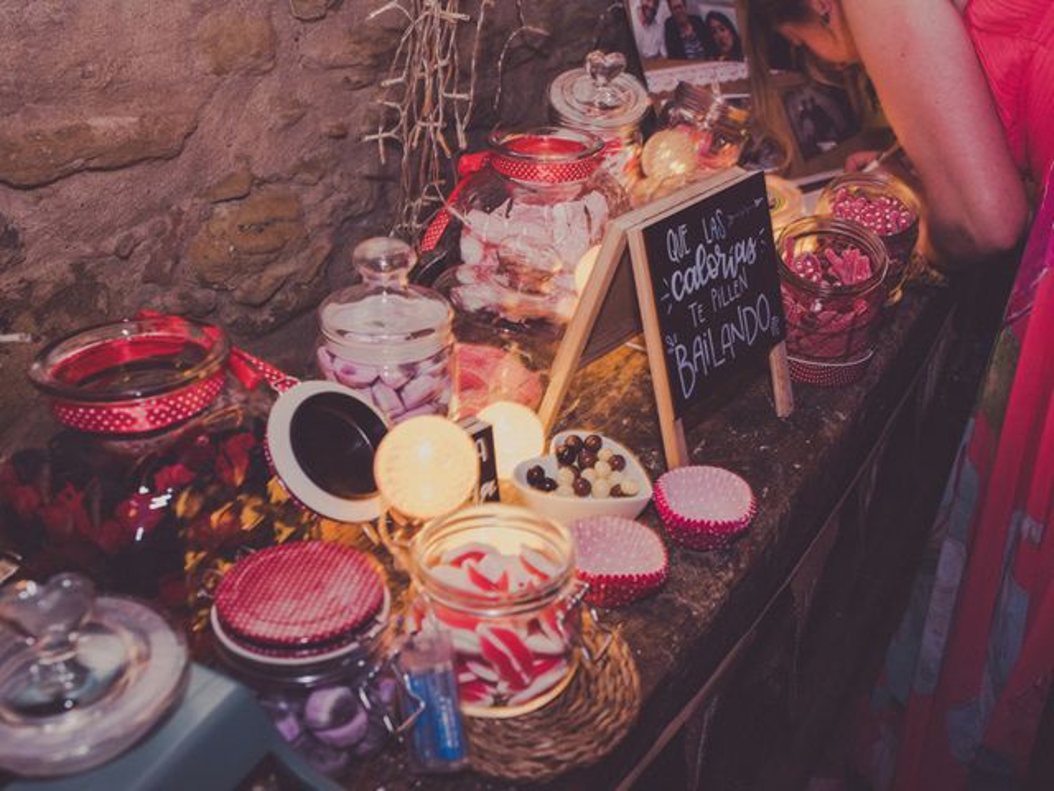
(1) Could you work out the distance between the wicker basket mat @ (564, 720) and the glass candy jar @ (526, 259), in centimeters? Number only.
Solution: 42
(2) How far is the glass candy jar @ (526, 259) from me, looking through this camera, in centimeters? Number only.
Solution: 104
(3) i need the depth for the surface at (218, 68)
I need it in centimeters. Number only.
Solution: 97
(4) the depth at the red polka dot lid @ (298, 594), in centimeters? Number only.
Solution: 70
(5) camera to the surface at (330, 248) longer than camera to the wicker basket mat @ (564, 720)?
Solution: yes
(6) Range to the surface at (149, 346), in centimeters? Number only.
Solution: 80
